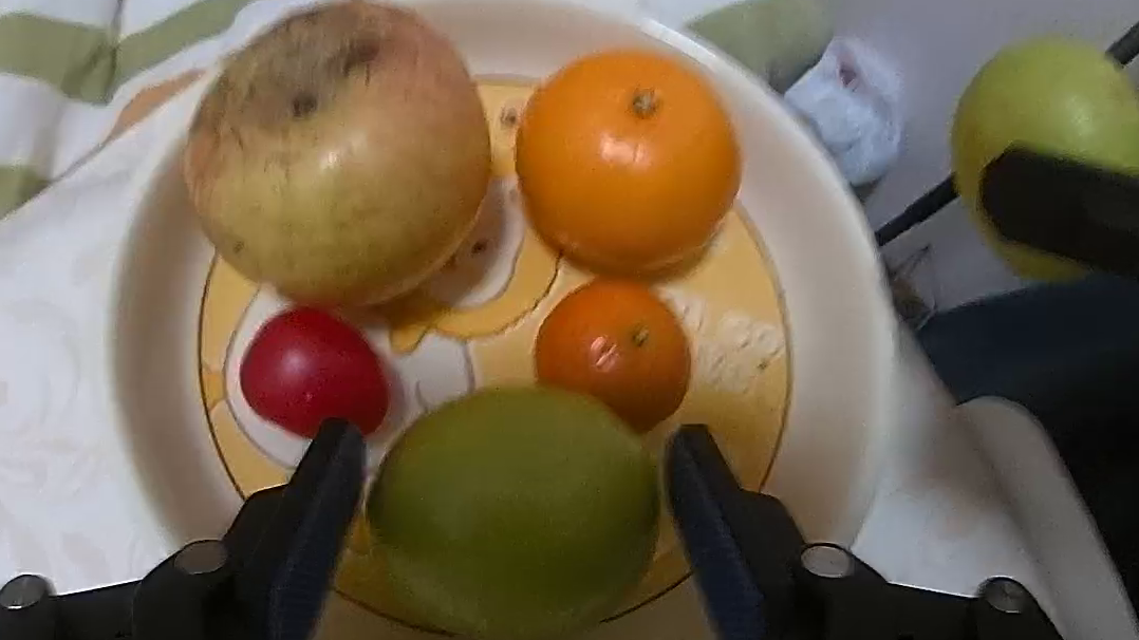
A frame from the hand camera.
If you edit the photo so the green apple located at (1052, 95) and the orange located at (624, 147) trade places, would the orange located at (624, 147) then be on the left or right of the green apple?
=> right
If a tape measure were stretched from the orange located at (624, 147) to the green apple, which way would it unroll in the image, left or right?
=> right
